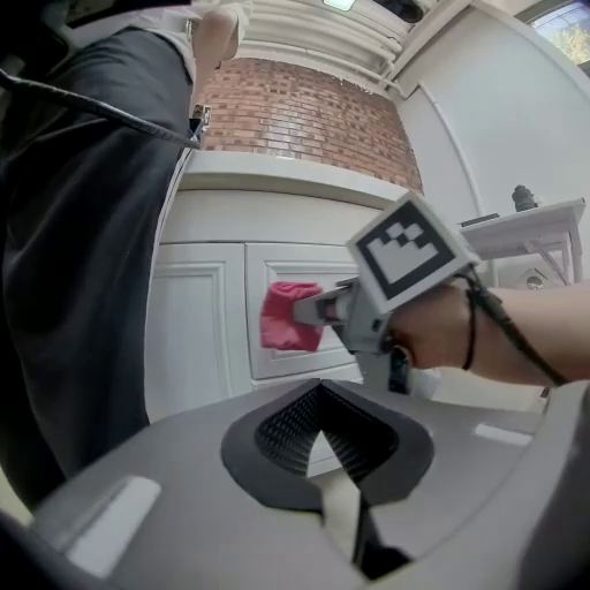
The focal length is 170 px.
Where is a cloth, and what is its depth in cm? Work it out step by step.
Position in the image: (287, 316)
Opposite edges: (290, 349), (292, 282)
Size in pixels = √((292 − 290)² + (349 − 282)²) = 67 px
Actual size ≈ 8.5 cm
Distance = focal length × actual size / size in pixels = 170 × 8.5 / 67 = 21.6 cm
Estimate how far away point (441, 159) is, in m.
0.91
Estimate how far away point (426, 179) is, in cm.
105.9
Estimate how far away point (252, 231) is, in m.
0.27
